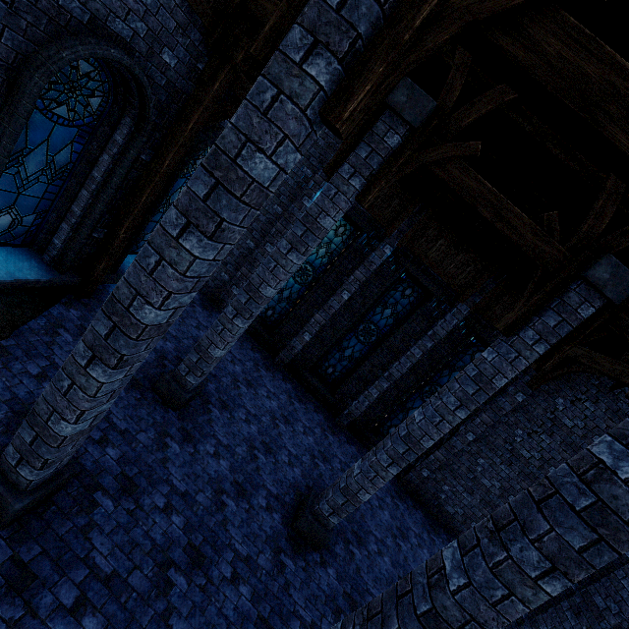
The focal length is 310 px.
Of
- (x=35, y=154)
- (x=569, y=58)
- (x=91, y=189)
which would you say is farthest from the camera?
(x=91, y=189)

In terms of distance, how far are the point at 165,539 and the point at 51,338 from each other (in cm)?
411

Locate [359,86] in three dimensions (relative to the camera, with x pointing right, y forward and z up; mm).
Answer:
(331, 2326, 1683)

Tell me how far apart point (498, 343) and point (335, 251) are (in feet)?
21.0

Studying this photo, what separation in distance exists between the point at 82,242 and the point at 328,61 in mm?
6098

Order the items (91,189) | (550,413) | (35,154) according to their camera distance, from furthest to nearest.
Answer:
(550,413) > (91,189) > (35,154)

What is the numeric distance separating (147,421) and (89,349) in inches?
138

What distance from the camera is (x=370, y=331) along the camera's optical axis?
1079cm

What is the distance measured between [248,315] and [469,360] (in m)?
7.73

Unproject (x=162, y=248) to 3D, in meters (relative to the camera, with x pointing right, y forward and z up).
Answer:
(-1.31, 2.72, 0.57)

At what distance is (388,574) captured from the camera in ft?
23.8

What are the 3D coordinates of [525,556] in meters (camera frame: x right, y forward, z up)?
(1.66, 2.48, -1.91)

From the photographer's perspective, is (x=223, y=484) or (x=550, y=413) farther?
(x=550, y=413)

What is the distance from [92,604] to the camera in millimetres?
3631

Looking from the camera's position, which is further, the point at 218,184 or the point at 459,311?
the point at 459,311

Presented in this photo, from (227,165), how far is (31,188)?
5155mm

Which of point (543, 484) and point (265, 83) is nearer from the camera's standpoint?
point (265, 83)

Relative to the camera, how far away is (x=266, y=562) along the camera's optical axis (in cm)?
545

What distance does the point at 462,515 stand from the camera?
10531 millimetres

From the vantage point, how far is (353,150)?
5.27 m

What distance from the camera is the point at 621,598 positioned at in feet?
22.8

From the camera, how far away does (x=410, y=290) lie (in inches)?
406

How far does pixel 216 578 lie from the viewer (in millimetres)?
4727
